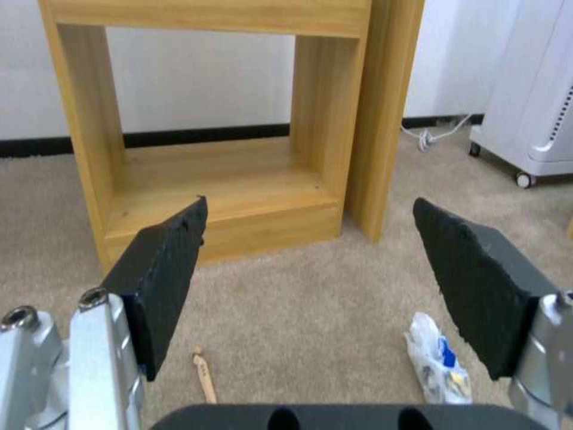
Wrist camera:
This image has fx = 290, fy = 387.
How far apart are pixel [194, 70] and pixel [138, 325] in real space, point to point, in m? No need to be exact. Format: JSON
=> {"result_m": 1.19}
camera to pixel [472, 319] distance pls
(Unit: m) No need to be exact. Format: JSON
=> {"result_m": 0.10}
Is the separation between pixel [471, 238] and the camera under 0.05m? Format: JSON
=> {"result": false}
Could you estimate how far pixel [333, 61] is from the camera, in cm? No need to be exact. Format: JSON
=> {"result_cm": 73}
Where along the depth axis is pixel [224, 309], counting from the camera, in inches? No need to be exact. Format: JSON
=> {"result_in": 25}
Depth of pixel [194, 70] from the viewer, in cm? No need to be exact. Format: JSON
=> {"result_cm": 113}
